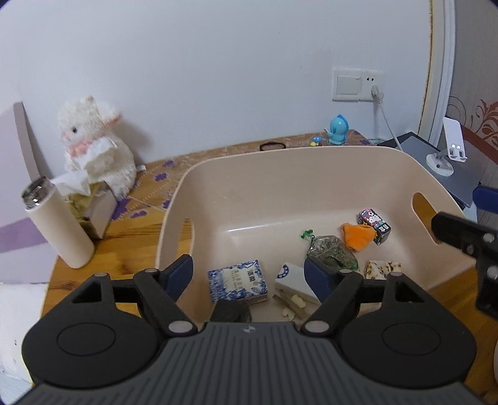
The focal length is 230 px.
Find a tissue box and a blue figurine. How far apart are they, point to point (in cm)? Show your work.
Tissue box: at (239, 282), depth ≈ 25.5 cm
Blue figurine: at (339, 125), depth ≈ 49.8 cm
Gap across the image ≈ 35.2 cm
Depth gap = 49.8 − 25.5 = 24.3 cm
Total distance = √(gap across the image² + depth gap²) = √(35.2² + 24.3²) = 42.8 cm
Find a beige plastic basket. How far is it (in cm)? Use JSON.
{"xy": [249, 206], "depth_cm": 32.7}
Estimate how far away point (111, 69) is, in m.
0.374
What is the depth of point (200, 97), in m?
0.474
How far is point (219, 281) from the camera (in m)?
0.258
